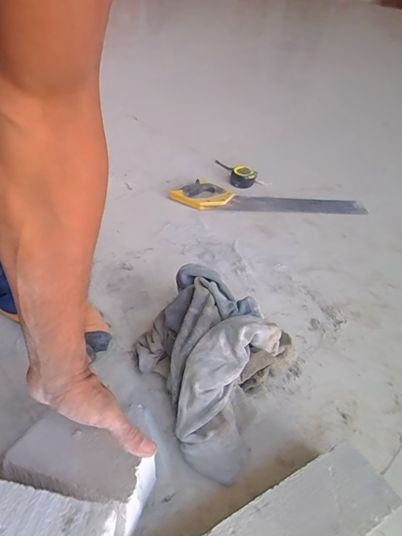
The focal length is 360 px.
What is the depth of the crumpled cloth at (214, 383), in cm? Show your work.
Endpoints: (275, 323), (190, 466)
Physical span: about 25.2 cm
Span in the image = sqrt((275 - 190)^2 + (466 - 323)^2) = 166 px
Distance = focal length * physical span / span in the image = 360 * 25.2 / 166 = 54.7 cm
